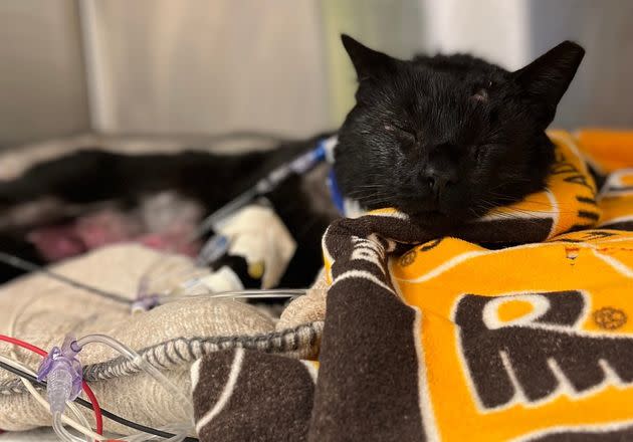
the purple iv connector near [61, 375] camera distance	0.45m
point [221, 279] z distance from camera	0.57m
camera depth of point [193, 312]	0.47m
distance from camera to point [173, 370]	0.46m
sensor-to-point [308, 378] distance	0.44m
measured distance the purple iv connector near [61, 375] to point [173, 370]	0.05m
